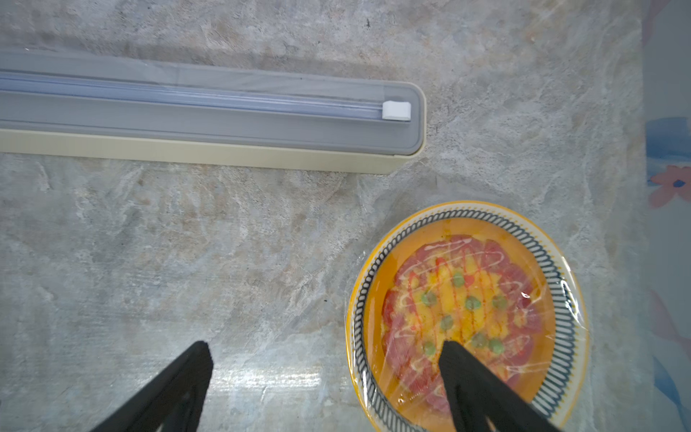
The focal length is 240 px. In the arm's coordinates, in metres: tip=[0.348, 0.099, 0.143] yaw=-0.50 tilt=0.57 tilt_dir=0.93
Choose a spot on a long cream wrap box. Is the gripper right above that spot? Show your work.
Long cream wrap box: at (209, 124)
Where the gripper would land: (319, 289)
Gap right in the image ≈ -0.080 m
Gap up in the image ≈ 0.117 m
Image right, in the arm's axes = (cos(yaw), sin(yaw)) = (cos(-0.50), sin(-0.50)) = (0.878, -0.479)
Image up, in the arm's axes = (-sin(yaw), cos(yaw)) = (0.479, 0.878)
Move = gap right × image right + gap up × image up = -0.080 × (0.878, -0.479) + 0.117 × (0.479, 0.878) = (-0.014, 0.141) m
Target = tip + move = (0.348, 0.099) + (-0.014, 0.141) = (0.334, 0.240) m
Distance to move = √((-0.014)² + 0.141²) = 0.142 m
Lined up (within 0.02 m)? 0.142 ≥ 0.02, so no
